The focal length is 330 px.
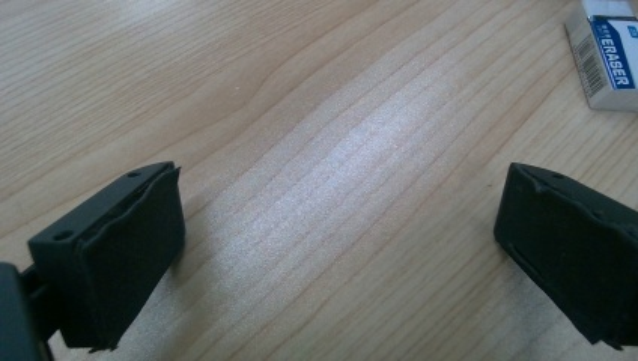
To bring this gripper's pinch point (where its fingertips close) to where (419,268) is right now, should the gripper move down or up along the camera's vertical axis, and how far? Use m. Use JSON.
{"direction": "down", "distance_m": 0.023}

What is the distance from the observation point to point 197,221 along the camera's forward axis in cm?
9.8

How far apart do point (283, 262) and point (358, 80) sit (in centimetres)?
6.9

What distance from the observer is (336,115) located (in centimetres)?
11.3

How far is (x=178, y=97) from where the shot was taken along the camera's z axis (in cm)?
11.5

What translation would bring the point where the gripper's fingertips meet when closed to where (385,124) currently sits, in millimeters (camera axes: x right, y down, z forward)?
(13, -21, 0)

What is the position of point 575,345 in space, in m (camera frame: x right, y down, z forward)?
(0.068, 0.044, 0.086)

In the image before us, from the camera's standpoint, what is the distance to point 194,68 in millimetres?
120

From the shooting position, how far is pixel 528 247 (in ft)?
0.254

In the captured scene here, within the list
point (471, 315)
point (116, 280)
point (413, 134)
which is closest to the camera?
point (116, 280)

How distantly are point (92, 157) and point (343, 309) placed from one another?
9.3 cm

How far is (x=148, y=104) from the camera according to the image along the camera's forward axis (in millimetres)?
114

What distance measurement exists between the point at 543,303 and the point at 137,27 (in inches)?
6.62

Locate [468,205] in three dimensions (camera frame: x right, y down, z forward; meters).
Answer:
(0.046, 0.008, 0.101)

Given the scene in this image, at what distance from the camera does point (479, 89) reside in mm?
118

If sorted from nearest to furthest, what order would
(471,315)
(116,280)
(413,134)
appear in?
(116,280) → (471,315) → (413,134)

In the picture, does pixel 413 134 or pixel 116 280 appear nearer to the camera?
pixel 116 280

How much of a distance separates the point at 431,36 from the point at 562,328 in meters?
0.107

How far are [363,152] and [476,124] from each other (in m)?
0.041

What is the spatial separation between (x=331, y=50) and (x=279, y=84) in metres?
0.025

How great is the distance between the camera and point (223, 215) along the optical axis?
9.9 centimetres

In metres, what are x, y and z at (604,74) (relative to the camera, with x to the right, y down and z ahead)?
(0.097, -0.036, 0.110)

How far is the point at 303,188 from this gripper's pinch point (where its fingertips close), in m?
0.017

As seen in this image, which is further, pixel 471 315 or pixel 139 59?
pixel 139 59

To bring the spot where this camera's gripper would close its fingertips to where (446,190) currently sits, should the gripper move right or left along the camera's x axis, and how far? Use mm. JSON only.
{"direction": "right", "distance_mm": 30}

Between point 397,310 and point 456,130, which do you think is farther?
point 456,130

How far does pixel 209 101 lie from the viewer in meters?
0.115
